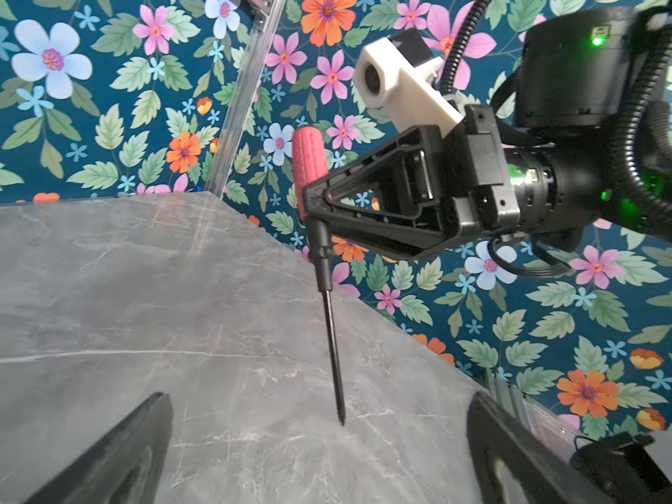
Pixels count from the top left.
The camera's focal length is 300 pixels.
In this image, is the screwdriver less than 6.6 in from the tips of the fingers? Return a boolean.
True
